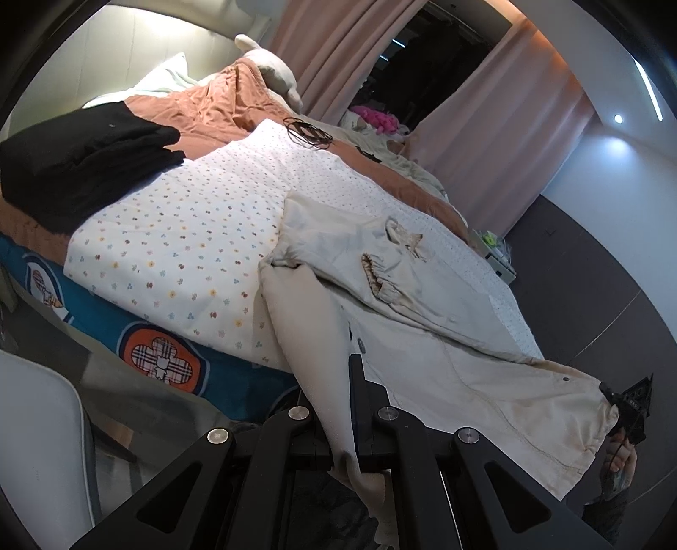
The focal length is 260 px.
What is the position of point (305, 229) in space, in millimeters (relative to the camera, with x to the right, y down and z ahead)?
(-61, -115, 450)

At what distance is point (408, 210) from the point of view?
1035mm

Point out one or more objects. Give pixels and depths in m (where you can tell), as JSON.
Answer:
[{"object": "large cream jacket", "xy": [423, 305], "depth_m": 0.481}, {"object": "folded black garment", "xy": [85, 161]}, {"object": "coiled cord", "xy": [307, 131]}, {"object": "orange quilt", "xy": [212, 106], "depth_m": 0.699}, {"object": "flower-print bedspread", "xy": [191, 237], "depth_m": 0.297}, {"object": "gathered cuff", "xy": [375, 275], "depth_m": 0.459}]

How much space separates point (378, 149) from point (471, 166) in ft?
2.75

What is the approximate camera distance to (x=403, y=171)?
1343mm

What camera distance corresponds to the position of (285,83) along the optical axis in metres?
0.94

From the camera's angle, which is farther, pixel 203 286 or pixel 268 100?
pixel 268 100

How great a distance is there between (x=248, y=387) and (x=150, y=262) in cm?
23.1

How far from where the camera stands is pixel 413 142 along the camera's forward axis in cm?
162.4

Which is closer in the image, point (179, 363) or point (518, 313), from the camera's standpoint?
point (179, 363)

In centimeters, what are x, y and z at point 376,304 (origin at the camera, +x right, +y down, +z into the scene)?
(5.7, 1.5, 39.9)

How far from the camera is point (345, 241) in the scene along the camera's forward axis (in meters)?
0.49

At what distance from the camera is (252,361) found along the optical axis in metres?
0.28

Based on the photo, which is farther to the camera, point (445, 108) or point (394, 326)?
point (445, 108)

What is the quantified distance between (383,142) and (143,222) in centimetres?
185.9

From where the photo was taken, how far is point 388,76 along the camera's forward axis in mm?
1653

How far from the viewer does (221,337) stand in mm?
267

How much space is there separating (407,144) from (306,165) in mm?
1258
